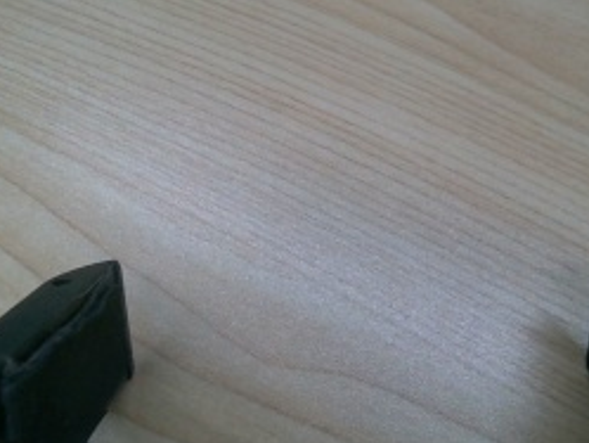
What's the depth of pixel (479, 387) in this frame? No need to be exact.

0.10 meters

Depth reading at pixel (505, 429)? No need to be exact.

0.09 meters

What's the distance from my viewpoint to pixel (235, 418)? No need to be exact.

0.09 meters

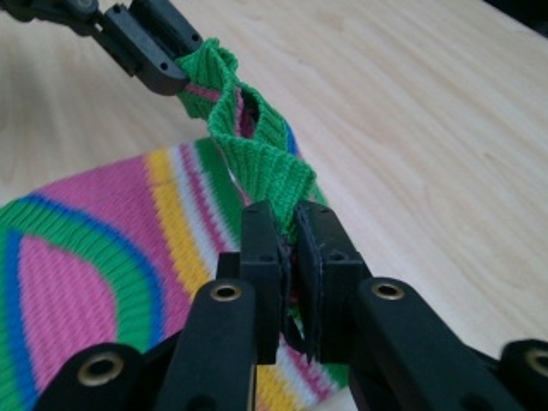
What's the depth of pixel (386, 305) in this frame? No need to be exact.

0.06 meters

Depth reading at pixel (269, 190)? No need to be exact.

0.10 meters

What's the distance from my viewpoint to pixel (59, 298)? No need to be exact.

0.17 meters

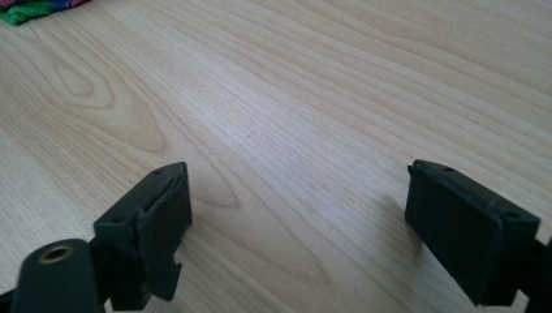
What's the depth of pixel (112, 227) in this frame? No need to be exact.

0.06 meters

Depth reading at pixel (457, 84)? No need to be exact.

0.14 meters

What's the distance from my viewpoint to pixel (91, 187)? No need to be exact.

0.11 meters

